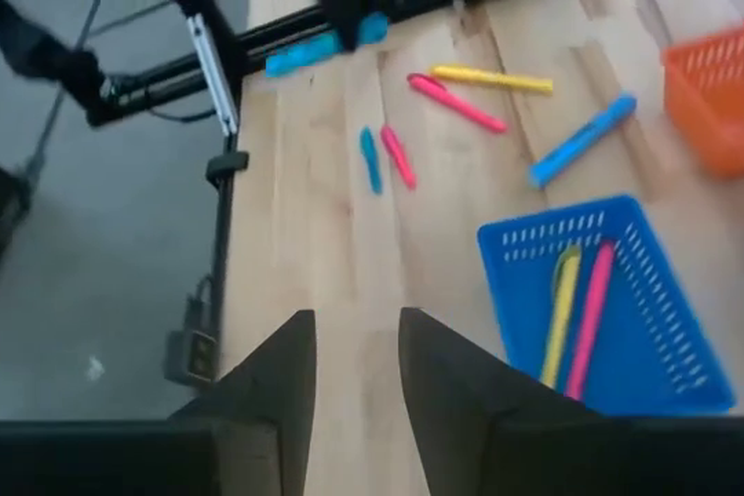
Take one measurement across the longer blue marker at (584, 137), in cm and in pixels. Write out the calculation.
Actual span ≈ 12.1 cm
Edges: (531, 180), (634, 98)
Apparent span = √((634 − 531)² + (180 − 98)²) = 132 px
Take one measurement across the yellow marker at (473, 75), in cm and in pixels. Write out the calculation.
Actual span ≈ 13.1 cm
Edges: (429, 69), (551, 86)
Apparent span = √((551 − 429)² + (86 − 69)²) = 123 px
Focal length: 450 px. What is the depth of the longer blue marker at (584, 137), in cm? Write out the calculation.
Depth = focal length × actual span / apparent span = 450 × 12.1 / 132 = 41.2 cm
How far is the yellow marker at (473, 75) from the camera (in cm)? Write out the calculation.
Depth = focal length × actual span / apparent span = 450 × 13.1 / 123 = 47.9 cm
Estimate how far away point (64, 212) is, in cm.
201.6
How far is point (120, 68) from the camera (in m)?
2.441
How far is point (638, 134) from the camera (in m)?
0.399
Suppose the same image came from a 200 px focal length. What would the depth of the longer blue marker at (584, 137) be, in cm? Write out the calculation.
Depth = focal length × actual span / apparent span = 200 × 12.1 / 132 = 18.3 cm
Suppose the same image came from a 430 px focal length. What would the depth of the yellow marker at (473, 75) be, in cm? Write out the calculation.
Depth = focal length × actual span / apparent span = 430 × 13.1 / 123 = 45.8 cm
